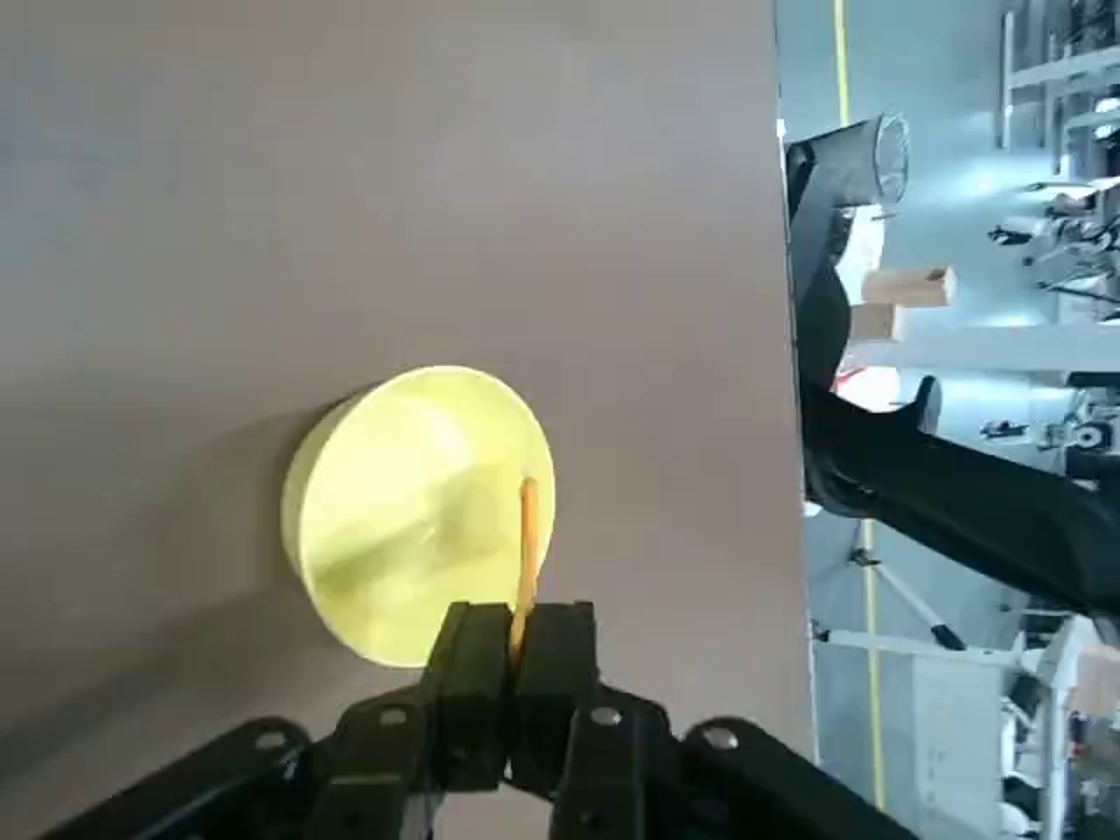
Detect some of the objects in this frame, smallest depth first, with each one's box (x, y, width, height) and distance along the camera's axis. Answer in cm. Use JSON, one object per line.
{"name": "yellow bowl", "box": [282, 366, 273, 301], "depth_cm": 30.0}
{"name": "black office chair", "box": [786, 142, 334, 474], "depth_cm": 63.6}
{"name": "cardboard box", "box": [849, 303, 56, 40], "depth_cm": 173.8}
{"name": "metal mesh trash can", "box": [805, 114, 103, 92], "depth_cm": 174.0}
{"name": "cardboard box", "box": [861, 266, 96, 42], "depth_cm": 188.7}

